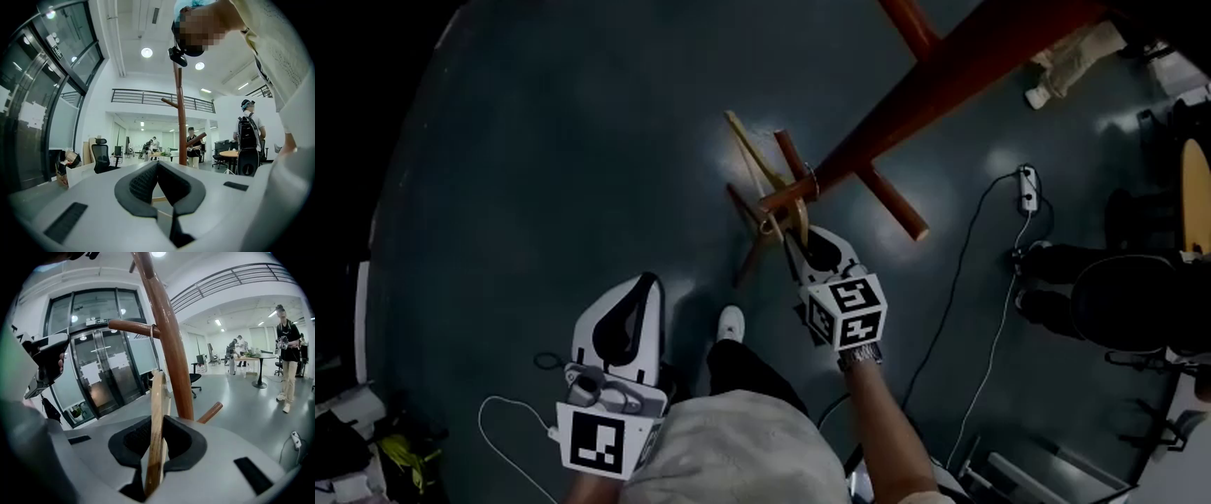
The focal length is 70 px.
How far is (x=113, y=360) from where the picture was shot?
1.98 m

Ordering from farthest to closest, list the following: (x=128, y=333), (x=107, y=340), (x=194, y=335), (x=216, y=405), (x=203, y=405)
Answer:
(x=194, y=335) > (x=128, y=333) > (x=107, y=340) > (x=203, y=405) > (x=216, y=405)

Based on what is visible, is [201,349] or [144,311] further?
[201,349]

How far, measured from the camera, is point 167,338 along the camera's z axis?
9.8 cm

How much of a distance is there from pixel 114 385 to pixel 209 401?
2551 millimetres

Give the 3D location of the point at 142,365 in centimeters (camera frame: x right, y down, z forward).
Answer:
(-62.4, -49.6, 262.7)

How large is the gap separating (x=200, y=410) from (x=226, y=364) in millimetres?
5462

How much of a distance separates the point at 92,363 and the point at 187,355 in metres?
4.26

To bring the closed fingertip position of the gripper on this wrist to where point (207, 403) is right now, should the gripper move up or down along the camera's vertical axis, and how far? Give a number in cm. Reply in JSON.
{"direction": "down", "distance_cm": 47.5}

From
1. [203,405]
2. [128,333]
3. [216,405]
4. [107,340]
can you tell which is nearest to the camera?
[216,405]

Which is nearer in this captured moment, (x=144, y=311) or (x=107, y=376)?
(x=107, y=376)

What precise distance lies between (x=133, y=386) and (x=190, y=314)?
3504mm

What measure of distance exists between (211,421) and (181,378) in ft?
4.34

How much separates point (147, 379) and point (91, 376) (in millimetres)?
1753

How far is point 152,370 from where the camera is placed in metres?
2.49

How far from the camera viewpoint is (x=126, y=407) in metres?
2.11

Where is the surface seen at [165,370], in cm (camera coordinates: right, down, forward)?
(25.0, -30.2, 286.8)

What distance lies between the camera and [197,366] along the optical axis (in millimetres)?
4320

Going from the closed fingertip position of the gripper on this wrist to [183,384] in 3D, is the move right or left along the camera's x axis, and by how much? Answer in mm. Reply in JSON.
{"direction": "right", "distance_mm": 44}

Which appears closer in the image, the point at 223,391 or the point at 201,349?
the point at 223,391

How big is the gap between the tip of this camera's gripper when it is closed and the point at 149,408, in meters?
1.86

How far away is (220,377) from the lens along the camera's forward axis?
240.9 centimetres

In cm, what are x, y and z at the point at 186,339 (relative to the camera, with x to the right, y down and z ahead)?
(160.7, -229.3, 389.2)

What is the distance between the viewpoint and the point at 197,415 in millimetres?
1153

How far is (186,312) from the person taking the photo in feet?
7.61

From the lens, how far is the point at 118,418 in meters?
1.61

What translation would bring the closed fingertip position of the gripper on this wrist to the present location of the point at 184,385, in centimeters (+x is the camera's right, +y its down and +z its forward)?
(4.6, -4.3, 0.3)
